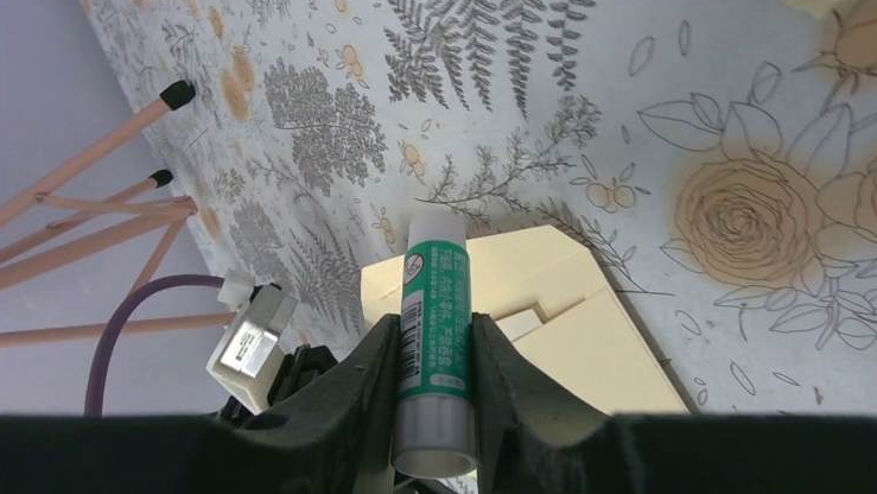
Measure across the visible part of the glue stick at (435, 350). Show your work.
True size ≈ 7.4 cm
Edges: (435, 210), (435, 477)
Apparent size = 477 − 210 = 267 px
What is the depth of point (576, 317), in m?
0.218
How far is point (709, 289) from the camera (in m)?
0.167
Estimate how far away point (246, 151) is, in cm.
42.6
